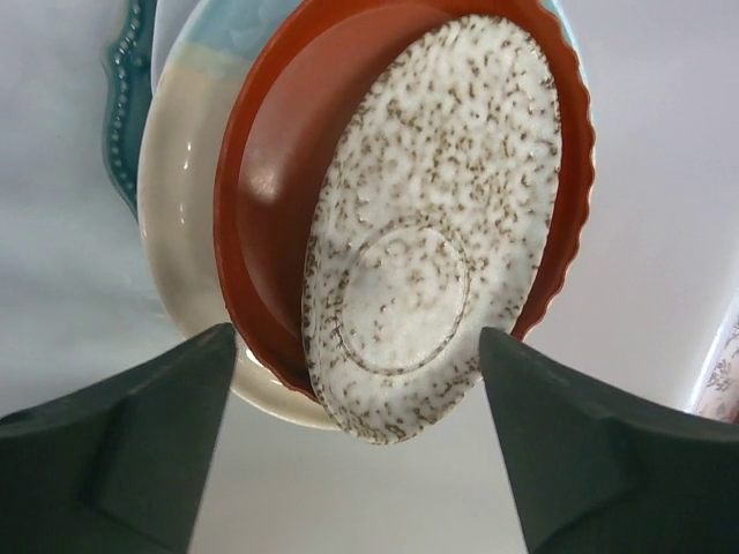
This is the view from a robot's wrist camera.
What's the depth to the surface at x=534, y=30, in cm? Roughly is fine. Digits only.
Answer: 18
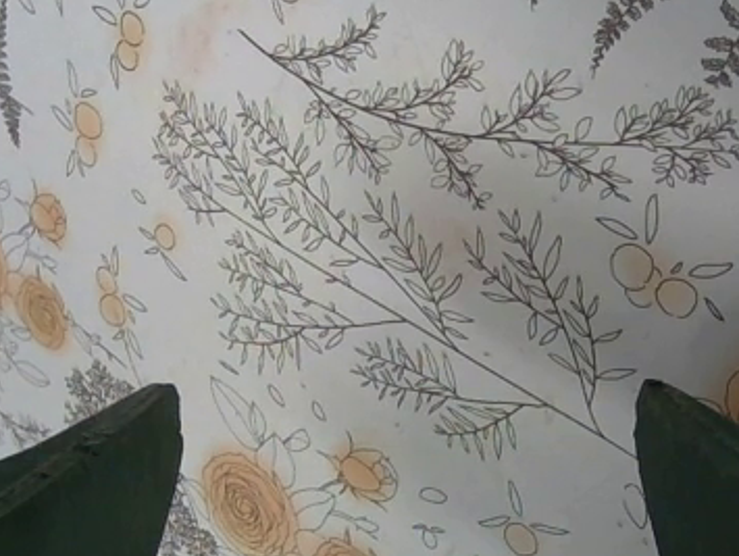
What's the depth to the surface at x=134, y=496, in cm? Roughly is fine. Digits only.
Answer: 12
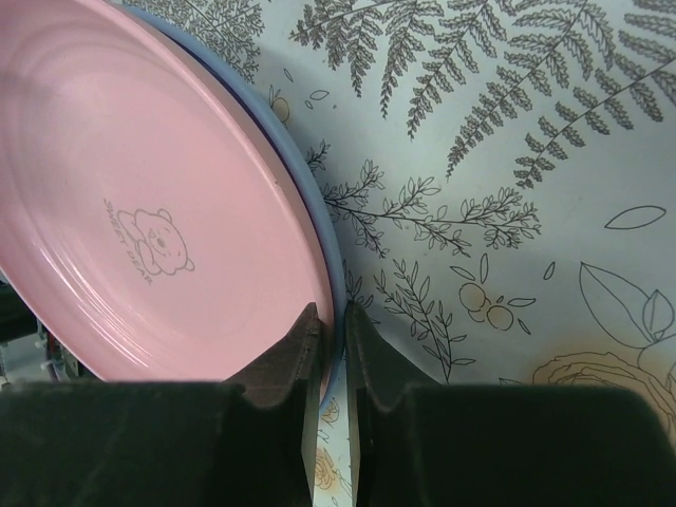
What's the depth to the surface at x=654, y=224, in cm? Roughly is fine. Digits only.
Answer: 10
